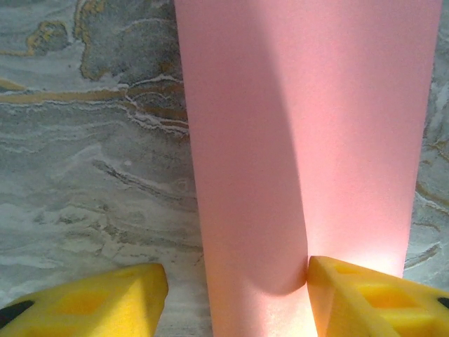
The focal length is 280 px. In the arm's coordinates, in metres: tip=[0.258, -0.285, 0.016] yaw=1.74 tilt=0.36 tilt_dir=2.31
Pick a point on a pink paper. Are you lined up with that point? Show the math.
Pink paper: at (306, 91)
Spot straight below the gripper: (231, 272)
Gap right in the picture ≈ 0.022 m
Gap up in the picture ≈ 0.059 m
Picture right, in the arm's axes = (cos(yaw), sin(yaw)) = (cos(1.74), sin(1.74)) = (-0.168, 0.986)
Picture up, in the arm's axes = (-sin(yaw), cos(yaw)) = (-0.986, -0.168)
Move = gap right × picture right + gap up × picture up = 0.022 × (-0.168, 0.986) + 0.059 × (-0.986, -0.168) = (-0.062, 0.012) m
Goal = tip + move = (0.258, -0.285) + (-0.062, 0.012) = (0.196, -0.273) m
Length of the move = √((-0.062)² + 0.012²) = 0.063 m
Lined up (within 0.02 m)? 0.063 ≥ 0.02, so no
